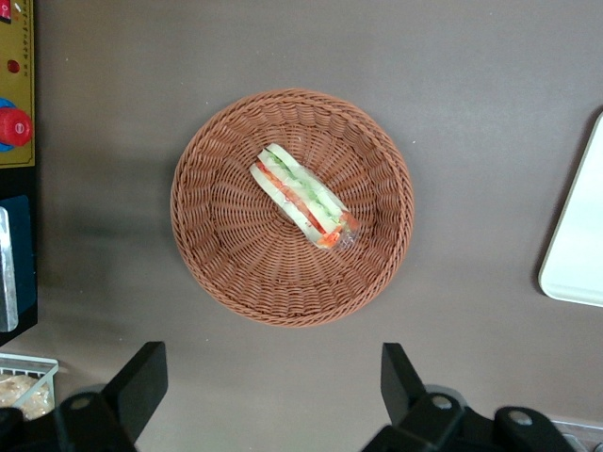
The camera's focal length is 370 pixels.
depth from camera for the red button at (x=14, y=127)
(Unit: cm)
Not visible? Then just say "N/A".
42.7
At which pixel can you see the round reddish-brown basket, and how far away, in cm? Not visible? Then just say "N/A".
(x=226, y=254), 50.1 cm
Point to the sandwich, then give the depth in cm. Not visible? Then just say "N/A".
(x=303, y=196), 39.0 cm
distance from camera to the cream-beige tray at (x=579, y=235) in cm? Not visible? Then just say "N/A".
48.2
